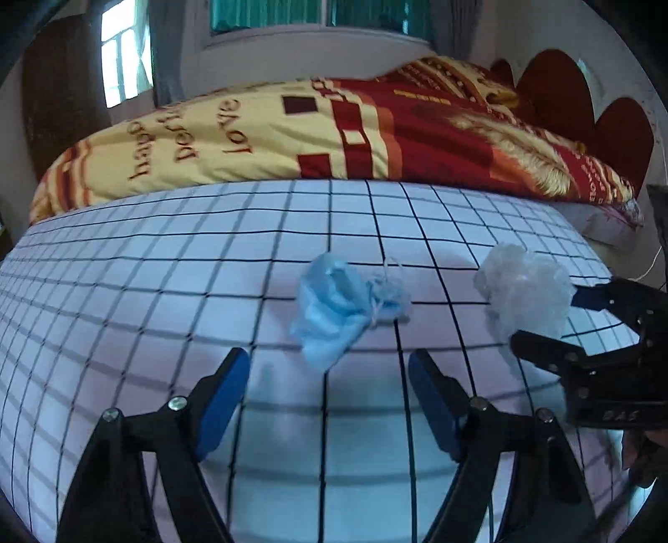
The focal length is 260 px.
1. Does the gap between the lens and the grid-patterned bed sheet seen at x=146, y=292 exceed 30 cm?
no
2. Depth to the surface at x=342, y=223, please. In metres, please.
roughly 0.24 m
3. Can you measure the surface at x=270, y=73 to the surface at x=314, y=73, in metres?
roughly 0.30 m
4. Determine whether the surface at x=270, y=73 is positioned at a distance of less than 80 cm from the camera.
no
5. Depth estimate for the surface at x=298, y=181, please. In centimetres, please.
roughly 31 cm
